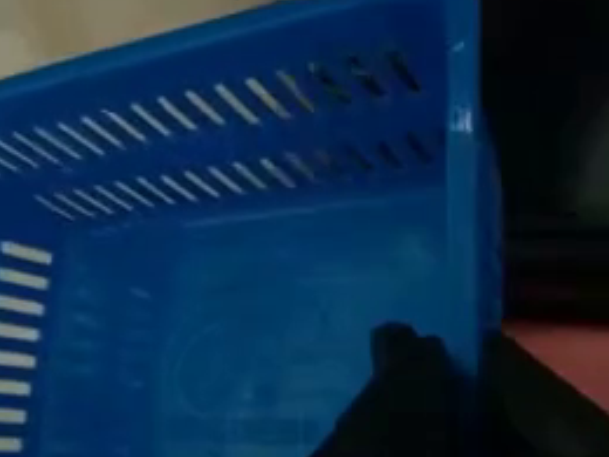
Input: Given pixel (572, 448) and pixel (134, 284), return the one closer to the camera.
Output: Pixel (572, 448).
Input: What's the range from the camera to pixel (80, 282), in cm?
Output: 20.4 centimeters.
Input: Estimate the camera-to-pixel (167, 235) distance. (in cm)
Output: 19.6 centimeters.
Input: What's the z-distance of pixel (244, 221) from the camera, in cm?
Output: 18.6 centimeters.
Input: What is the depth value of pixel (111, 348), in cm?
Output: 19.4 centimeters.
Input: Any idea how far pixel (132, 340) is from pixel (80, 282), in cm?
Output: 2.4 centimeters.
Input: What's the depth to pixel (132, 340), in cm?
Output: 19.2 centimeters.
